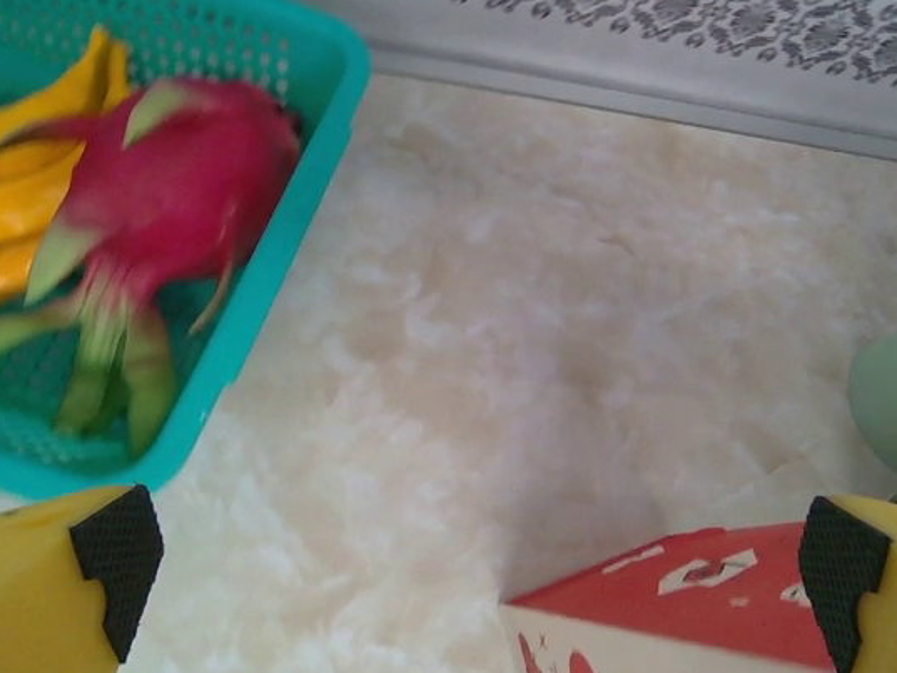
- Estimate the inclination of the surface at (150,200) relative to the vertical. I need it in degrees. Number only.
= 54
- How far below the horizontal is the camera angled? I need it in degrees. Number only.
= 69
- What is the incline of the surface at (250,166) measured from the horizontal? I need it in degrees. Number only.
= 46
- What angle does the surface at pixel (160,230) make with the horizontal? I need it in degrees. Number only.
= 64
